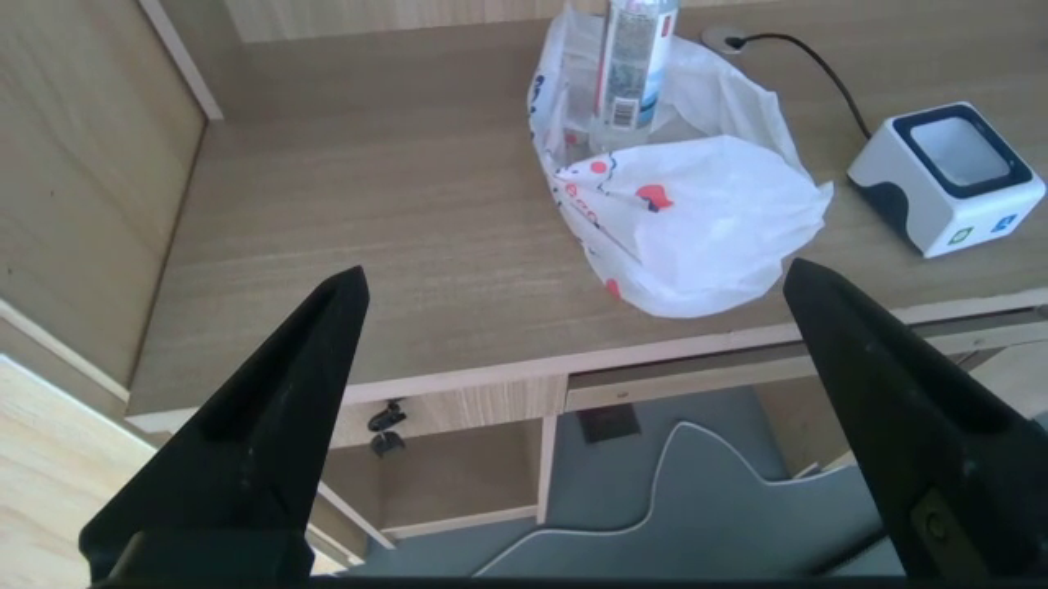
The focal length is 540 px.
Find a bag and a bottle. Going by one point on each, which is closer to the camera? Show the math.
Bag: at (690, 206), depth ~ 34.3 cm
Bottle: at (619, 87), depth ~ 44.9 cm
Comparison: 34.3 < 44.9
Closer to the camera: bag
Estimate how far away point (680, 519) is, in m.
1.019
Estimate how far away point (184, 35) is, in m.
0.486
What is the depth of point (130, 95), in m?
0.423
